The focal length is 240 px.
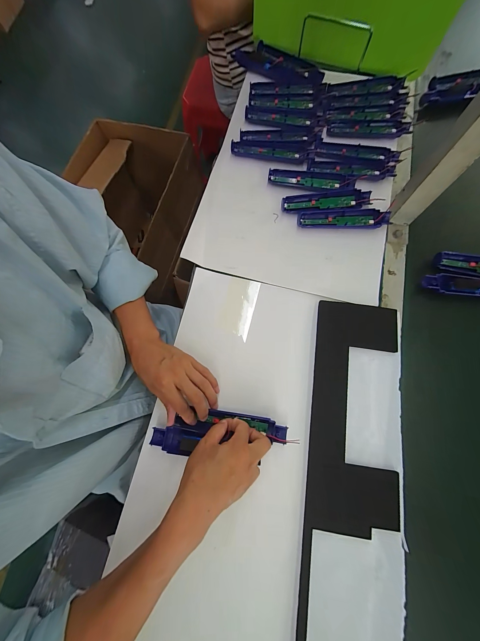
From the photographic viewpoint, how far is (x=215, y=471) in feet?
0.883

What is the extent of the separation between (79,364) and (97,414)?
0.101 metres

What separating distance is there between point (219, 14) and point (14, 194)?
90.0cm

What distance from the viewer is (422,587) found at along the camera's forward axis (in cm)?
39.8

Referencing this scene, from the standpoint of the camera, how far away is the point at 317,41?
553 millimetres

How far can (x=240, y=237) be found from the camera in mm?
462

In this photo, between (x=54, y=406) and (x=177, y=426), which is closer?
(x=54, y=406)

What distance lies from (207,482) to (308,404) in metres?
0.208

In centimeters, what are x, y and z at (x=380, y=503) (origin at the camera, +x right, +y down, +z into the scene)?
(20.5, 26.6, 34.3)

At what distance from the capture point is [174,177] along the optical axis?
0.812 meters

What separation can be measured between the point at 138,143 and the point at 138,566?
3.898ft

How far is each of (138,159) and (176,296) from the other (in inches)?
24.66

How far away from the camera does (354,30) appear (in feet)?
1.723

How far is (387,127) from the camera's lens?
515mm

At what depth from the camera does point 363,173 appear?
1.578ft

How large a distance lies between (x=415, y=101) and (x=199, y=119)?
2.706ft

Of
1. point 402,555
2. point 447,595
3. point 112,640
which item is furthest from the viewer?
point 447,595

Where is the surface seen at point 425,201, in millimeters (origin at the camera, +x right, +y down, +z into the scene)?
(320, -206, 407)

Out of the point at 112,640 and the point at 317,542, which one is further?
the point at 317,542

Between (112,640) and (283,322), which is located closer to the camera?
(112,640)

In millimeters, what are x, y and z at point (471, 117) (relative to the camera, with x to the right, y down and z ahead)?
(294, -258, 299)

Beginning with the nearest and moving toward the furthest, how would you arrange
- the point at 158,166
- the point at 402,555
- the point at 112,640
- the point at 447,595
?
the point at 112,640 < the point at 402,555 < the point at 447,595 < the point at 158,166

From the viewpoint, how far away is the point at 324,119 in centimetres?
51.5
